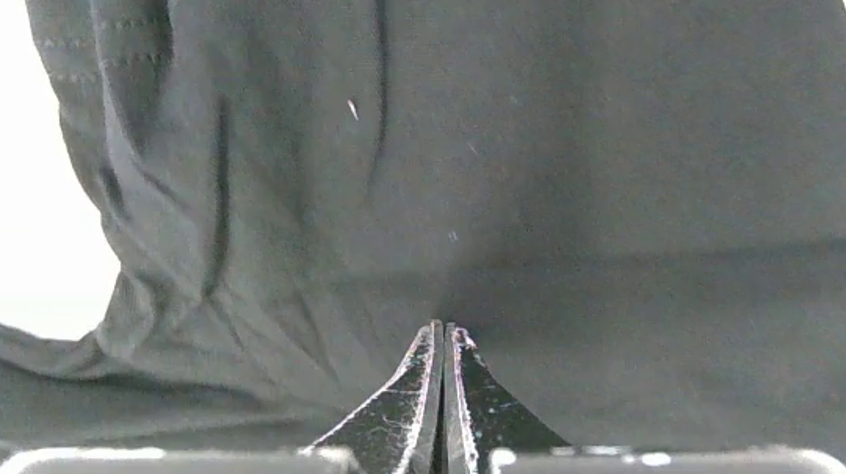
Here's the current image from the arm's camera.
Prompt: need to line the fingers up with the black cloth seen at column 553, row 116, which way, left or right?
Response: right

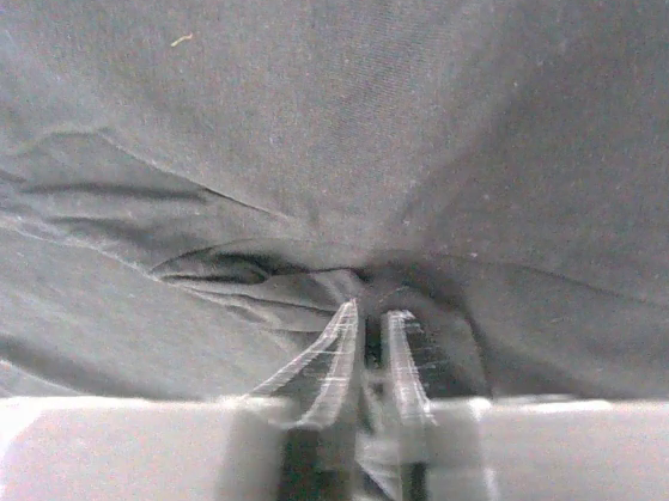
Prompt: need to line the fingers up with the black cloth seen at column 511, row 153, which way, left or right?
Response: right

